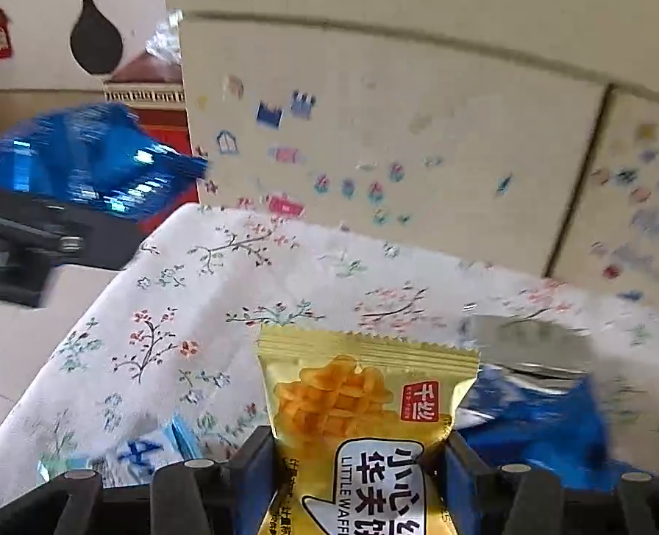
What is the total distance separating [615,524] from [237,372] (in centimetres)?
23.9

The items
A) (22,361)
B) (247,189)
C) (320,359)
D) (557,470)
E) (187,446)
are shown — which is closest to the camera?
(320,359)

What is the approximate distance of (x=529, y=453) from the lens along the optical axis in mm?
200

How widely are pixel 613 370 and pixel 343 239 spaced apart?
20.1 cm

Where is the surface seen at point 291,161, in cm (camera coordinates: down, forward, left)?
(-7.1, 36.2, 2.6)

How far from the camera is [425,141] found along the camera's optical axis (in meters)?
0.322

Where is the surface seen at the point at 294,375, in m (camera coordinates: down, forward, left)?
(0.028, 0.138, 0.009)

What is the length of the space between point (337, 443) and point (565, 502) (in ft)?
0.203

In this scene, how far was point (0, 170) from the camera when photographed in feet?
0.518

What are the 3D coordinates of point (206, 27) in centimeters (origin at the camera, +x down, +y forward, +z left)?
(-15.2, 31.5, 7.8)

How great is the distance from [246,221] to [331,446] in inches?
11.14

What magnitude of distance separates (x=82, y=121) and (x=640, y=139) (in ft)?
0.925

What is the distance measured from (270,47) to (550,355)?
24.0 centimetres

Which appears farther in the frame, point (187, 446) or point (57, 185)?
point (187, 446)

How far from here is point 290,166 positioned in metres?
0.366

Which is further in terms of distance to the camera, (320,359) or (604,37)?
(604,37)

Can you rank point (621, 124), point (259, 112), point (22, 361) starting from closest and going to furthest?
point (621, 124), point (259, 112), point (22, 361)

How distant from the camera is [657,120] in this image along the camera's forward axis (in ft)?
0.856

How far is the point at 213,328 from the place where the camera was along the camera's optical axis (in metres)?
0.315

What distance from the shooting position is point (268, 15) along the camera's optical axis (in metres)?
0.300

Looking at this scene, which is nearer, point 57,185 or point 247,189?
point 57,185

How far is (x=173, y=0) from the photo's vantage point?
0.308m

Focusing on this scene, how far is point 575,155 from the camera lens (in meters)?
0.294
